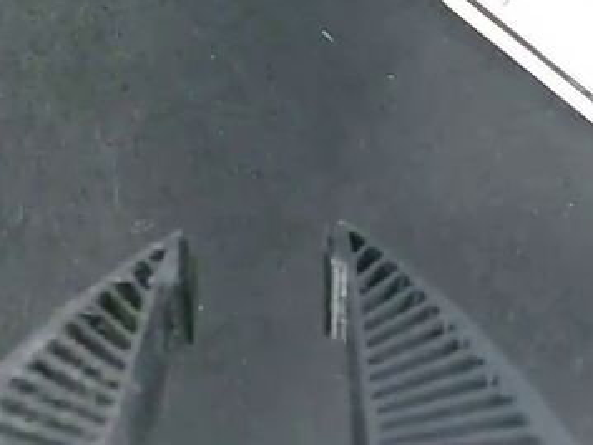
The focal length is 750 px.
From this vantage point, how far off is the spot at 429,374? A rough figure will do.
About 98 mm.
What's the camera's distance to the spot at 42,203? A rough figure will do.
About 179 mm.
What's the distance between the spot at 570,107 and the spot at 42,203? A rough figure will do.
About 137 mm.
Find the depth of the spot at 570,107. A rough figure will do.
About 201 mm.
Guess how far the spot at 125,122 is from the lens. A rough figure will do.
About 183 mm.
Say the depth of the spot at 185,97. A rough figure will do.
About 185 mm.
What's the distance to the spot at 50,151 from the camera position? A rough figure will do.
About 180 mm.
